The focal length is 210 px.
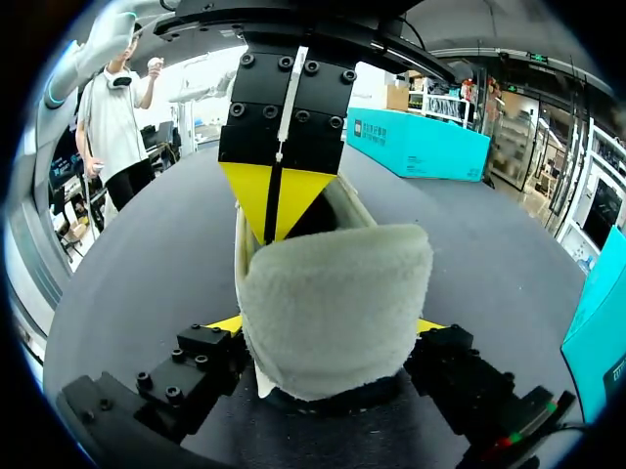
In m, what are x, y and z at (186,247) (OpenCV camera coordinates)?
(-0.171, 0.008, 0.208)

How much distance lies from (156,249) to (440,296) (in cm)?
33.4

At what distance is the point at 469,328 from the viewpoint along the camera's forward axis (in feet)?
0.432

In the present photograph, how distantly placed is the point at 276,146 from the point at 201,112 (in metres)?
4.634

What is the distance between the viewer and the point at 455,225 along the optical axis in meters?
0.261

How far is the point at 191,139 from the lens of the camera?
1.538 m

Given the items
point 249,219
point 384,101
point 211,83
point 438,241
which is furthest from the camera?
point 384,101

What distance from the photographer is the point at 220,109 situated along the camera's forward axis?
3.088 m

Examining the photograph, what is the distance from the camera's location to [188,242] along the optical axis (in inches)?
8.50

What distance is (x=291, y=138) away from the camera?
0.217 feet

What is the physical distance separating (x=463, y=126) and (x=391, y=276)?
3.552 m

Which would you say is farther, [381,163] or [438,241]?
[381,163]

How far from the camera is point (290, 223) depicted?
0.282 feet

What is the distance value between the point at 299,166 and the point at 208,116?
180.11 inches

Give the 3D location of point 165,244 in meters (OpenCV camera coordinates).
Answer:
(-0.213, 0.005, 0.211)

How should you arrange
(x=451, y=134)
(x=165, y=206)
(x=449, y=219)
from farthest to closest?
1. (x=451, y=134)
2. (x=165, y=206)
3. (x=449, y=219)

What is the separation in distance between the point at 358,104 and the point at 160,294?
172.02 inches

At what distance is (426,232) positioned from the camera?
0.798 feet

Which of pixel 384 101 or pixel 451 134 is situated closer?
pixel 451 134

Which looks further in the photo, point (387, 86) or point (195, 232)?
point (387, 86)

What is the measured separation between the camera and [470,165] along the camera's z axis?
42.0 cm

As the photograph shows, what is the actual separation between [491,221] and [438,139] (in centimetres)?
20.9

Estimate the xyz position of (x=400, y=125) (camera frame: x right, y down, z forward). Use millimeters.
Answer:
(153, -239, 358)
